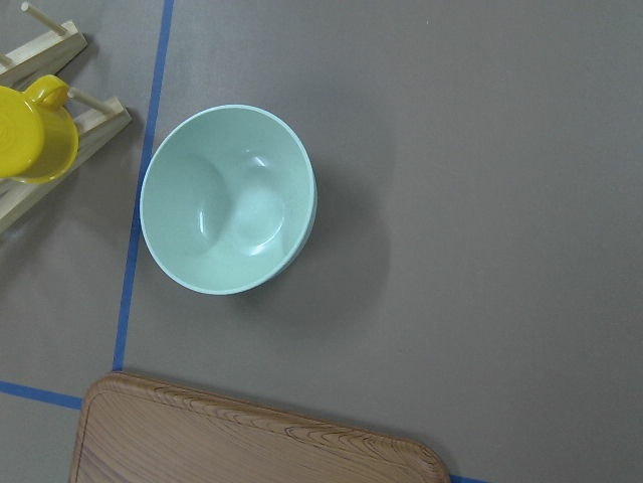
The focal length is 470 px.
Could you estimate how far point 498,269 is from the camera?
0.322 metres

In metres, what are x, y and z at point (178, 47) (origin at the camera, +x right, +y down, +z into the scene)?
(-0.130, -0.178, 0.424)

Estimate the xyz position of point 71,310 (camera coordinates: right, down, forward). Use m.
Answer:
(-0.223, 0.059, 0.416)

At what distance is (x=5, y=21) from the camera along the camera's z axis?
1.614ft

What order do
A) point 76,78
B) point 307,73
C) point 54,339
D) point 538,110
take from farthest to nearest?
point 76,78 > point 54,339 > point 307,73 > point 538,110

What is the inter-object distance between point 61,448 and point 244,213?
25.7cm

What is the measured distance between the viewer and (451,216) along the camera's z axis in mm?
336

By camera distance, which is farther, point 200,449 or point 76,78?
point 76,78

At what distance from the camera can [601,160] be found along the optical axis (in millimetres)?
313

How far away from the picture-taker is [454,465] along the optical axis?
0.312 meters

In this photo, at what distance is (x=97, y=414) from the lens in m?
0.381

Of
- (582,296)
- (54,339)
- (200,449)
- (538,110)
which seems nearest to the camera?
(582,296)

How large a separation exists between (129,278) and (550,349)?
0.334 m

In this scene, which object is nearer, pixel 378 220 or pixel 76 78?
pixel 378 220

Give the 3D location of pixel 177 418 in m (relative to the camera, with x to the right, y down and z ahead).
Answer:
(-0.112, 0.134, 0.361)

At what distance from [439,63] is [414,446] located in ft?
0.907

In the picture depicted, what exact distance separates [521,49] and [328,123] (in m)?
0.151

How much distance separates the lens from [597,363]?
297 mm

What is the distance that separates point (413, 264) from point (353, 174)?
0.083 m

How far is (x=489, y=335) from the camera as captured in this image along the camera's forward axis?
31.7 centimetres

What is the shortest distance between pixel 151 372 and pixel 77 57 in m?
0.312

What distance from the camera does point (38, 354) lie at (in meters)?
0.419
